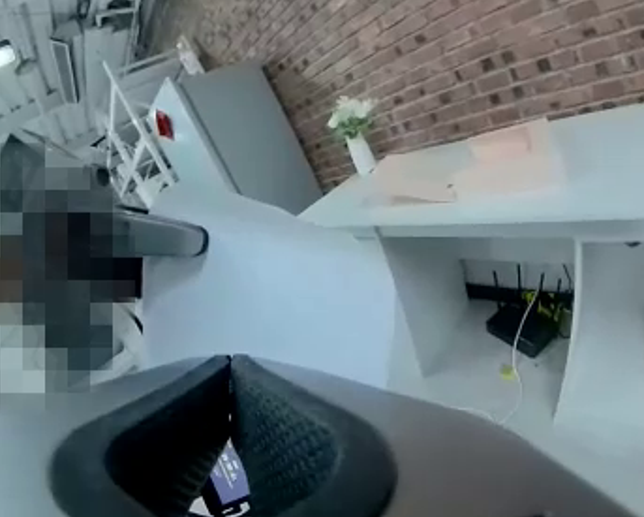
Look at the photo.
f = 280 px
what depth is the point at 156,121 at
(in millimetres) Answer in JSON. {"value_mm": 1181}
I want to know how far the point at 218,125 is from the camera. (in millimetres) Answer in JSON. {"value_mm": 1173}
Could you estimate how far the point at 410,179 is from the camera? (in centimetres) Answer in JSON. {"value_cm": 79.7}
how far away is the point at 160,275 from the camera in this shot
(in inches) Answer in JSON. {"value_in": 8.1}
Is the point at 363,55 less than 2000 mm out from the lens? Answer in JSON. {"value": true}
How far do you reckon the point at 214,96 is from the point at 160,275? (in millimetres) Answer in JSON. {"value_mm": 1282}
